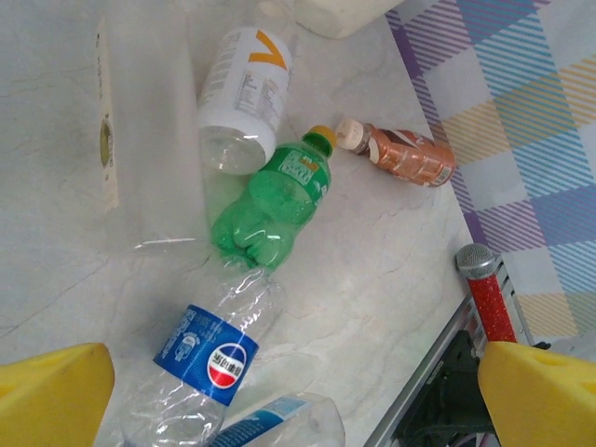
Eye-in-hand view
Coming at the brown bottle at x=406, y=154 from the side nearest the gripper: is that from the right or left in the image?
Left

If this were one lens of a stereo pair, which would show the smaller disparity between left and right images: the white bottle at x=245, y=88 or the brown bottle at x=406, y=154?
The brown bottle

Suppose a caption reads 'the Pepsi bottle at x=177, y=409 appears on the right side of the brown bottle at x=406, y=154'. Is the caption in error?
Yes

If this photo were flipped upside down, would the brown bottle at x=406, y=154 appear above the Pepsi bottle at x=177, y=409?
No

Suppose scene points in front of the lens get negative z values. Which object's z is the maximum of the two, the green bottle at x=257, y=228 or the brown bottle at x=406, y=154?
The green bottle

